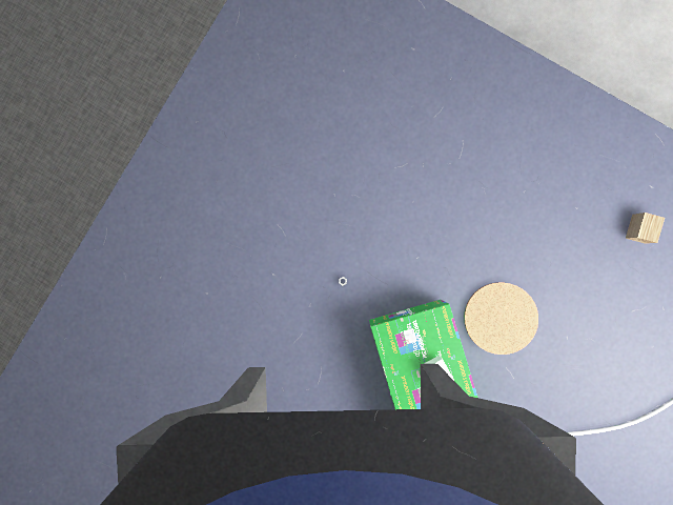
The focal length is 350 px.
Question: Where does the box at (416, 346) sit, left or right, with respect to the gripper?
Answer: Right

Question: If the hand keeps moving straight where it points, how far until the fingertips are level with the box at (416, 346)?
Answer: 25.5cm

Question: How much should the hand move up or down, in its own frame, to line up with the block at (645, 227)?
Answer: Up by 6.8cm

